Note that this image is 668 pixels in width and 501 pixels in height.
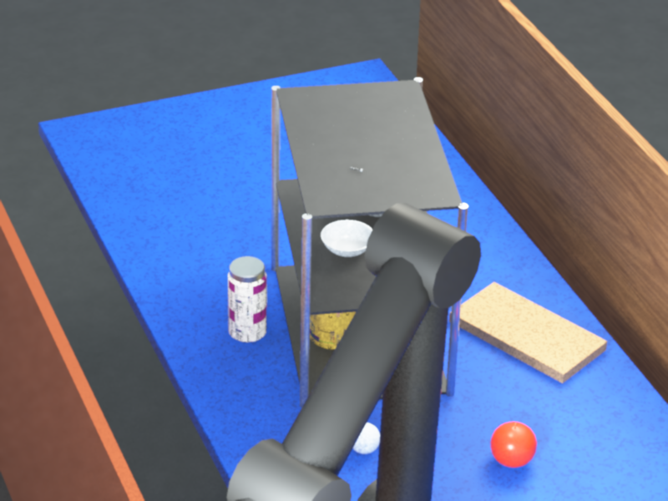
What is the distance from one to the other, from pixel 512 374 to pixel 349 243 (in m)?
0.359

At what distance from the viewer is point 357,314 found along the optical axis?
2579 mm

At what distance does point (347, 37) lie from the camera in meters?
5.676

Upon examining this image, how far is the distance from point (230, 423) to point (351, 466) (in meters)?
0.224

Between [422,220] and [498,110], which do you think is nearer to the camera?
[422,220]

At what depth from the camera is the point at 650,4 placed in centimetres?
587.4

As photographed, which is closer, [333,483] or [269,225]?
[333,483]

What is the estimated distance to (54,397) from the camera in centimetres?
339.7

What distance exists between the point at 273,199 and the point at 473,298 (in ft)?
1.302

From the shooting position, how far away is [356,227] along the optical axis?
133.92 inches

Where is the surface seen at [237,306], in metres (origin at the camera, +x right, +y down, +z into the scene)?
(-0.165, 0.095, 3.438)

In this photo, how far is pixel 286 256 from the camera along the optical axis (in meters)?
3.695

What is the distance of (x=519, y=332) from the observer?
11.452 feet

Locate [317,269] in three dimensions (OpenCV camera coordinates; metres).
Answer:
(-0.027, 0.031, 3.336)

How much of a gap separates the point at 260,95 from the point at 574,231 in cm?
76.2

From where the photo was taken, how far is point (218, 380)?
3.400 metres

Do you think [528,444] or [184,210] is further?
[184,210]
